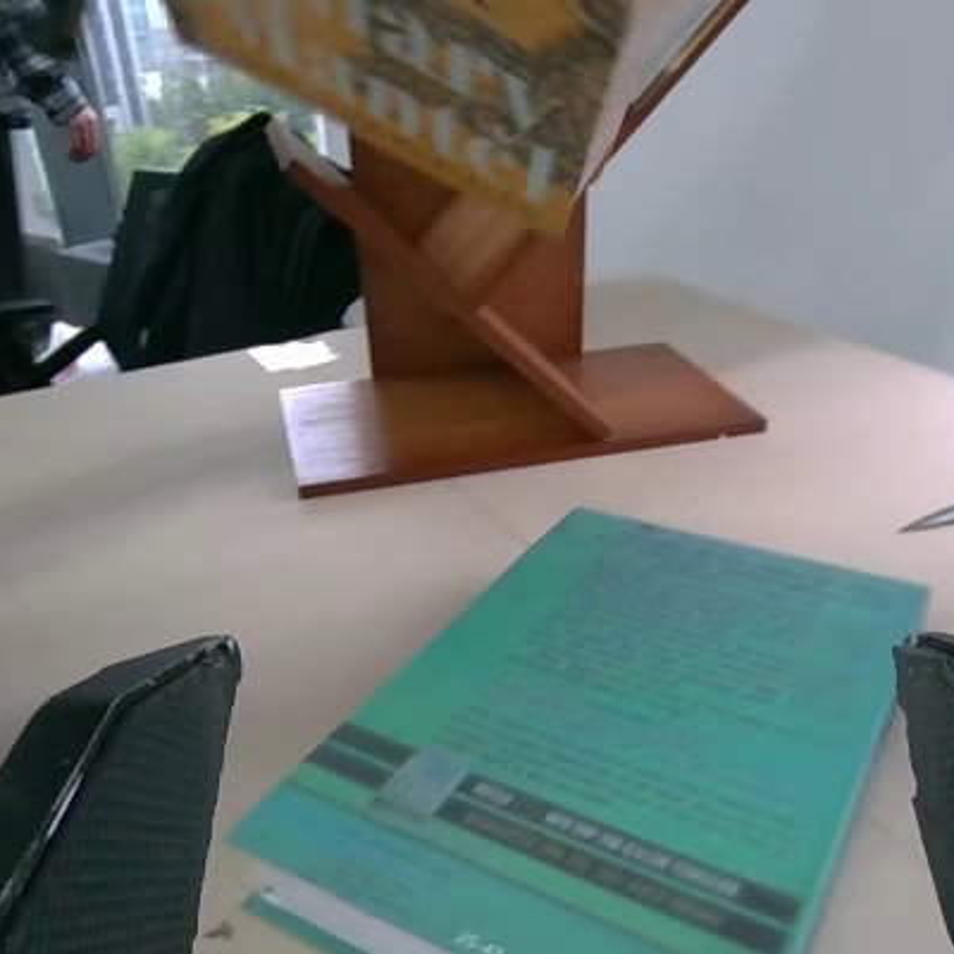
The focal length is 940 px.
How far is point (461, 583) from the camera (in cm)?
42.0
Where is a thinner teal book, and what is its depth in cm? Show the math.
Pixel: (575, 824)
Edges: (360, 711), (830, 871)
Size in the image = √((830 - 360)² + (871 - 711)²) = 496 px
Actual size ≈ 14.9 cm
Depth = focal length × actual size / size in the image = 940 × 14.9 / 496 = 28.2 cm
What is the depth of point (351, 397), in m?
0.596
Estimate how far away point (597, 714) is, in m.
0.299
